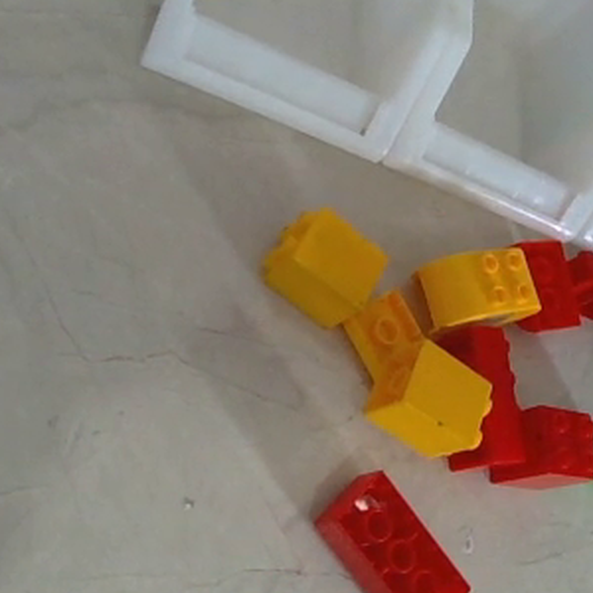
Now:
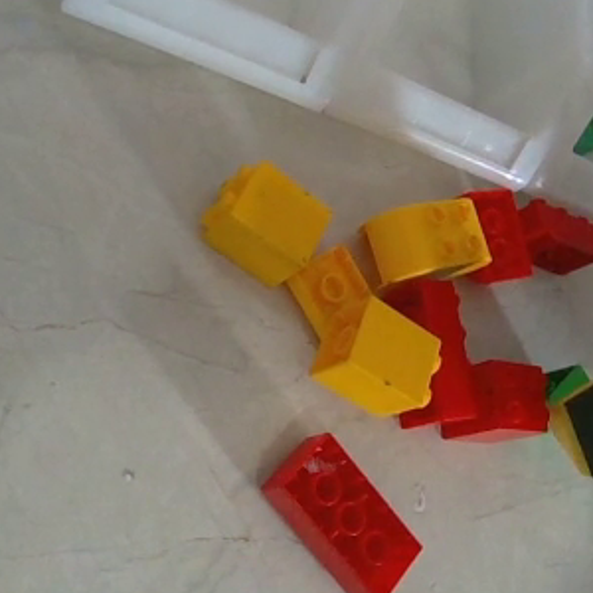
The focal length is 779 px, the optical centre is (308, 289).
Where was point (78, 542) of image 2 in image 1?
[139, 566]
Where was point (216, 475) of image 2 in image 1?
[271, 508]
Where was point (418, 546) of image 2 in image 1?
[466, 587]
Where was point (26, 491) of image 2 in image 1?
[93, 514]
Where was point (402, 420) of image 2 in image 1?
[451, 462]
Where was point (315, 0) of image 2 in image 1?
[374, 58]
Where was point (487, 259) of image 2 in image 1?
[536, 308]
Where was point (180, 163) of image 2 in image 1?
[244, 208]
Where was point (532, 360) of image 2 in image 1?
[580, 408]
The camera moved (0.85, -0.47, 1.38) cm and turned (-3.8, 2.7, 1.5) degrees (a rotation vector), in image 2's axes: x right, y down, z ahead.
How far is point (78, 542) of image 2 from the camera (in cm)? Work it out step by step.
In image 1: (139, 566)
Lens distortion: small
Without the rotation = (139, 566) rotated by (3.8, -2.7, -1.5) degrees = (111, 516)
Shift in x = 111 - 78 = 33 px
Pixels from centre = 111 - 308 = -197 px
Depth = (focal length × move right - pixels from centre × move ahead) / shift = (779 × 0.85 - (-197) × 1.38) / 33 = (662.15 - (-271.86)) / 33 = 934.01 / 33 = 28.3 cm
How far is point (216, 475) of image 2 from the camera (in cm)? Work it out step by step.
In image 1: (271, 508)
Lens distortion: small
Without the rotation = (271, 508) rotated by (3.8, -2.7, -1.5) degrees = (240, 455)
Shift in x = 240 - 216 = 24 px
Pixels from centre = 240 - 308 = -68 px
Depth = (focal length × move right - pixels from centre × move ahead) / shift = (779 × 0.85 - (-68) × 1.38) / 24 = (662.15 - (-93.84)) / 24 = 755.99 / 24 = 31.5 cm
